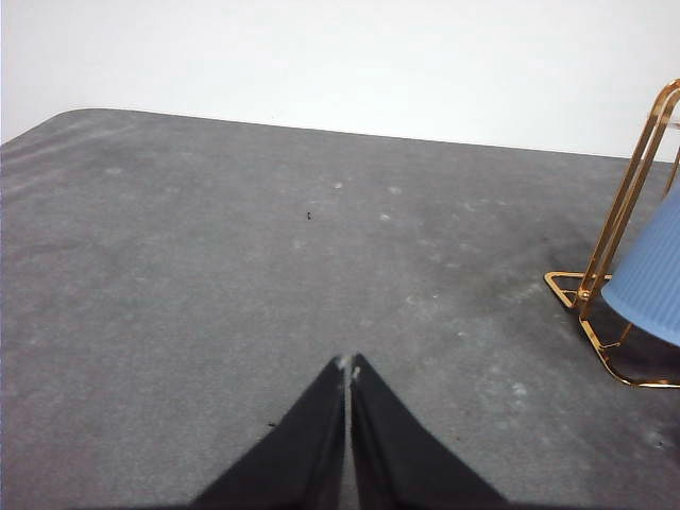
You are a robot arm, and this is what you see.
Prompt: Guess how far the spot at pixel (612, 104) is from the lens. A rough figure will do.
Response: 69 cm

Prompt: Less than 30 cm from the camera: is that where the spot at pixel (636, 88) is? Reply YES or NO.
Response: NO

Prompt: Which is the closer of the two, the spot at pixel (387, 237) or the spot at pixel (28, 373)?
Response: the spot at pixel (28, 373)

Prompt: Compute the depth of the cup at (650, 276) in camera coordinates. A rough figure will do.
Response: 28 cm

